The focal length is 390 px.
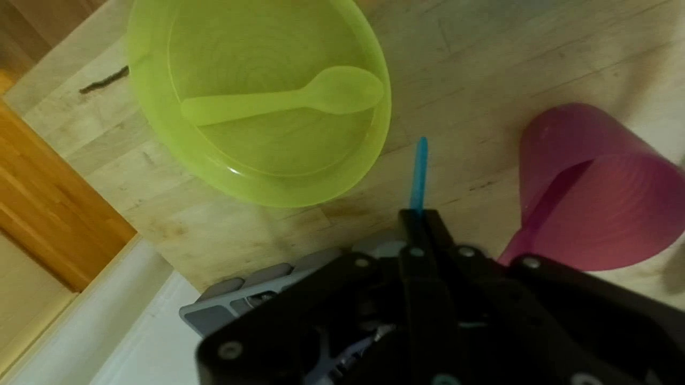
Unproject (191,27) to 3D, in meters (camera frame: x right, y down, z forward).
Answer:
(-0.105, -0.114, 0.269)

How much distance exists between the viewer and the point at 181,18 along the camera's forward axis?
26.6 centimetres

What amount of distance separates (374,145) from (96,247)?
2.11 meters

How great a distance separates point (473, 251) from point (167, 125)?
0.26m

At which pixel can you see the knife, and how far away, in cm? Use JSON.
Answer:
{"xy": [420, 171], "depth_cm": 17.4}

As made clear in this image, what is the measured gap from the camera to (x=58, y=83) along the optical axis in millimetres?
319

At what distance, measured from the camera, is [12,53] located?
1.42 meters

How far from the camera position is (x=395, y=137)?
0.29 meters

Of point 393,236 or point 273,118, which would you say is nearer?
point 273,118

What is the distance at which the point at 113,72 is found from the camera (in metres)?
0.30

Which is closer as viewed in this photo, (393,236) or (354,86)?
(354,86)

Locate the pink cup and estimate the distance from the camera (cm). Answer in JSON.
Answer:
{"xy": [615, 214], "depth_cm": 21.7}

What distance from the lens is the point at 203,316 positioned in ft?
1.38

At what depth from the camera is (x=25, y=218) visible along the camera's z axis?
6.345 feet

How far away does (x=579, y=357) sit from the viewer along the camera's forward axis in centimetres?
7.5

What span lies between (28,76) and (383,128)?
0.29m

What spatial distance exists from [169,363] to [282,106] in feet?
5.48

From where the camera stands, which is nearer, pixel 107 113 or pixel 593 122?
pixel 593 122

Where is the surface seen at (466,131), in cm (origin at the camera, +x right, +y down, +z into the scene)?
(8.5, -4.4, 27.4)
